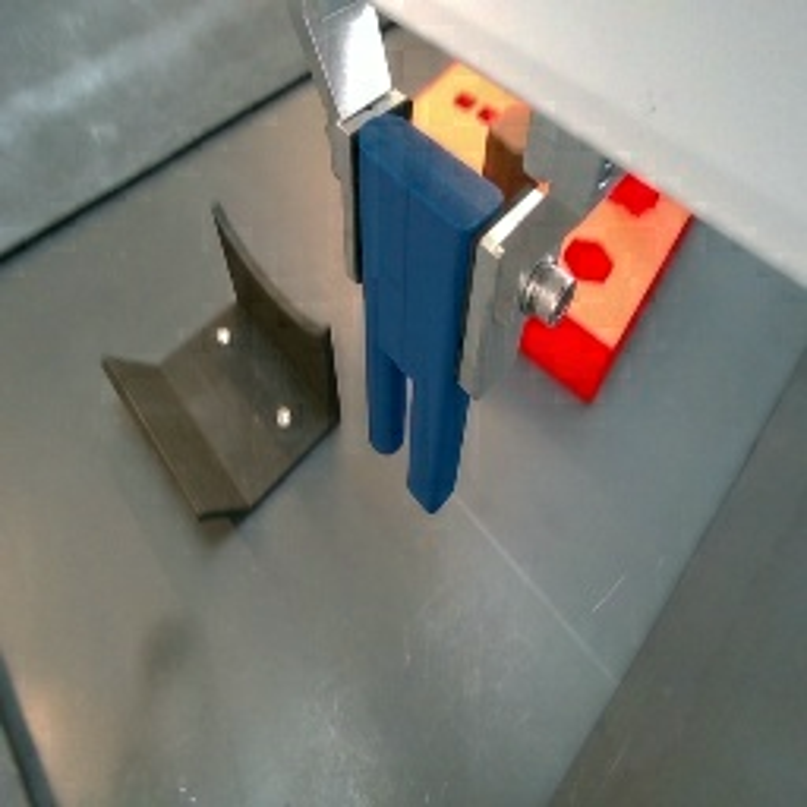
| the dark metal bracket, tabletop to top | 61 millimetres |
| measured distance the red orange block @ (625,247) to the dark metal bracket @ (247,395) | 281 millimetres |
